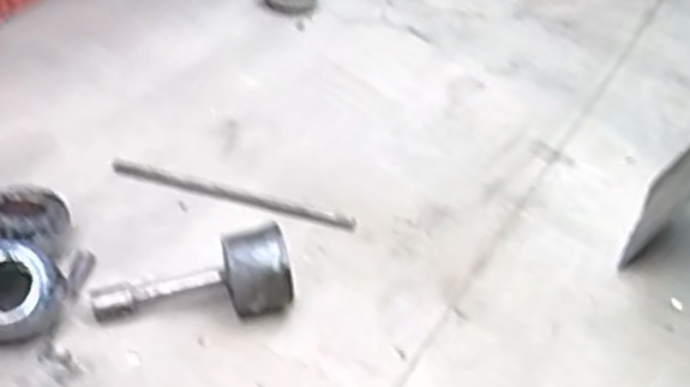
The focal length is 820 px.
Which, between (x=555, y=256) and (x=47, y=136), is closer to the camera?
(x=555, y=256)

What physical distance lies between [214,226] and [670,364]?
832 millimetres

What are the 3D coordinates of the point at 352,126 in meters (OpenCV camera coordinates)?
(0.016, -0.148, 1.808)

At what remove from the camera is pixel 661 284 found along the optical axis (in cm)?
149.4

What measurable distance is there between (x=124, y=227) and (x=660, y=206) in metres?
1.03

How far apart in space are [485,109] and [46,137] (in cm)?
98.8

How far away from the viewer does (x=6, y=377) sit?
3.972ft

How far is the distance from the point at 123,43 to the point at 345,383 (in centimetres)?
118.3

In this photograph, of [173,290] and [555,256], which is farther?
[555,256]

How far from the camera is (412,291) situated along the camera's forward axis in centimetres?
144.5

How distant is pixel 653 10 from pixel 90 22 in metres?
1.64

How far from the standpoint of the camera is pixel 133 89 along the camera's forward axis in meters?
1.89

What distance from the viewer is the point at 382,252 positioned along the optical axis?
153.0cm

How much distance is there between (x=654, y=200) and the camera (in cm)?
161.7

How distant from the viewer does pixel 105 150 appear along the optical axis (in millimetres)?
1708

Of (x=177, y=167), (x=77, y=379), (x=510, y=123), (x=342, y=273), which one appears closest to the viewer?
(x=77, y=379)

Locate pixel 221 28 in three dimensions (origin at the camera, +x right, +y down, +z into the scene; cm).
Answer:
(-33.1, -44.2, 219.1)

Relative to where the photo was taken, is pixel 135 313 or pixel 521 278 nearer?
pixel 135 313

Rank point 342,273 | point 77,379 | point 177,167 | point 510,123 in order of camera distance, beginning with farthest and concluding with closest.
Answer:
point 510,123, point 177,167, point 342,273, point 77,379

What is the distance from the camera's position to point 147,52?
2041mm

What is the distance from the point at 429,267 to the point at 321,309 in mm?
241

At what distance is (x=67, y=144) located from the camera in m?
1.71

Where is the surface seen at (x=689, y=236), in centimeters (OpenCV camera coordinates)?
(68.6, 8.5, 161.7)
